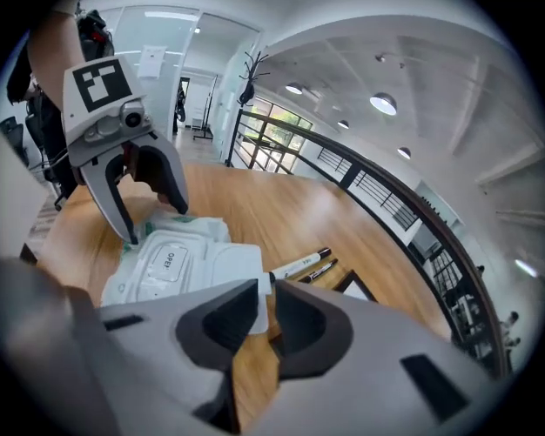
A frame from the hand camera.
Q: From the camera's point of view, is the spot at 328,186 more than 1000 mm away?
1: Yes 2: No
A: 2: No
Q: depth of the spot at 222,191 relative to the spot at 219,238, how much more
1: 347 mm 2: 204 mm 3: 120 mm
A: 3: 120 mm
Q: Between the spot at 211,151 and the spot at 379,247, how far is it?
1: 3154 mm 2: 6573 mm
A: 1: 3154 mm
Q: Range to the spot at 233,287?
1: 187 mm 2: 87 mm 3: 41 mm 4: 402 mm
A: 2: 87 mm
Q: Tell me the distance from the viewpoint to the spot at 211,151.
1: 2531 mm 2: 910 mm 3: 1517 mm
A: 1: 2531 mm
Q: What's the range from the camera to the spot at 379,247?
1: 222 mm 2: 366 mm
A: 2: 366 mm
Q: How far off is the spot at 217,291 from whoever took this picture?
1: 19 mm 2: 79 mm 3: 30 mm 4: 49 mm
A: 2: 79 mm
